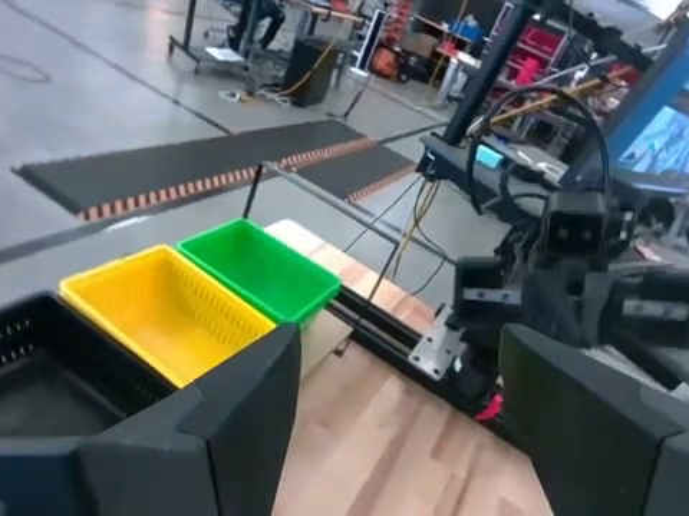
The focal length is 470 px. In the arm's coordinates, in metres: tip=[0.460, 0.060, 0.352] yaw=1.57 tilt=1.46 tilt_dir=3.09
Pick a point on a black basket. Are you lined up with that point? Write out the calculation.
Black basket: at (22, 371)
Spot straight below the gripper: below the image
Offset right in the image ≈ -0.195 m
Offset up in the image ≈ 0.208 m
Image right, in the arm's axes = (cos(yaw), sin(yaw)) = (cos(1.57), sin(1.57)) = (0.001, 1.000)
Image up, in the arm's axes = (-sin(yaw), cos(yaw)) = (-1.000, 0.001)
Move = offset right × image right + offset up × image up = -0.195 × (0.001, 1.000) + 0.208 × (-1.000, 0.001) = (-0.208, -0.195) m
New position = tip + move = (0.460, 0.060) + (-0.208, -0.195) = (0.252, -0.135) m
Length of the move = √((-0.208)² + (-0.195)²) = 0.285 m
Lined up (within 0.02 m)? 0.285 ≥ 0.02, so no
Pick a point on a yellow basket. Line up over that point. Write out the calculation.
Yellow basket: at (147, 295)
Spot straight below the gripper: below the image
Offset right in the image ≈ -0.143 m
Offset up in the image ≈ 0.322 m
Image right, in the arm's axes = (cos(yaw), sin(yaw)) = (cos(1.57), sin(1.57)) = (0.001, 1.000)
Image up, in the arm's axes = (-sin(yaw), cos(yaw)) = (-1.000, 0.001)
Move = offset right × image right + offset up × image up = -0.143 × (0.001, 1.000) + 0.322 × (-1.000, 0.001) = (-0.322, -0.143) m
New position = tip + move = (0.460, 0.060) + (-0.322, -0.143) = (0.138, -0.083) m
Length of the move = √((-0.322)² + (-0.143)²) = 0.352 m
Lined up to begin with (within 0.02 m)? 0.352 ≥ 0.02, so no
